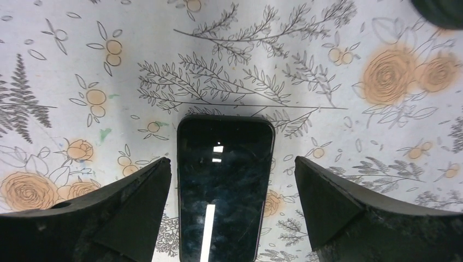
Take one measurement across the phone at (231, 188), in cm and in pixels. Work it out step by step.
Physical span ≈ 7.0 cm
Edge pixels: (177, 188), (266, 188)
Apparent span = 266 - 177 = 89 px
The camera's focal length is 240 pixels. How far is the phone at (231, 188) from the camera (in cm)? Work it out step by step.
Distance = focal length * physical span / apparent span = 240 * 7.0 / 89 = 18.9 cm
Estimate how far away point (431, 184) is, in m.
0.22
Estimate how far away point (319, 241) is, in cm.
10.9
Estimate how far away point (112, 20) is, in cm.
14.6
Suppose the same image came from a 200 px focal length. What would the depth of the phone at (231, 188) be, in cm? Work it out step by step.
Distance = focal length * physical span / apparent span = 200 * 7.0 / 89 = 15.7 cm
